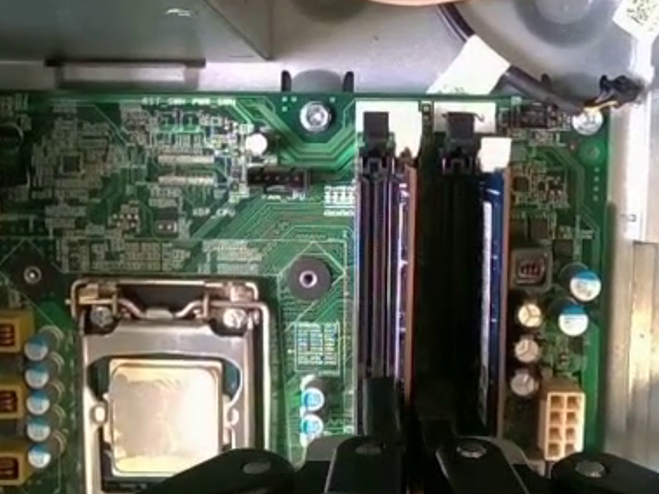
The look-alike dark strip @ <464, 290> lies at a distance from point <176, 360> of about 8 centimeters.
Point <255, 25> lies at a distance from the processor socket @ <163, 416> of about 11 centimeters.
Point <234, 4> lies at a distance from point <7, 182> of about 9 centimeters.
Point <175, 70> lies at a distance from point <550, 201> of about 11 centimeters.
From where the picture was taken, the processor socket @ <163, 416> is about 19 centimeters away.
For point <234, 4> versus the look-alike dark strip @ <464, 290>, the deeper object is the look-alike dark strip @ <464, 290>.
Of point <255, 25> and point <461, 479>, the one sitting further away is point <255, 25>.
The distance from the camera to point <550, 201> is 18 centimeters.
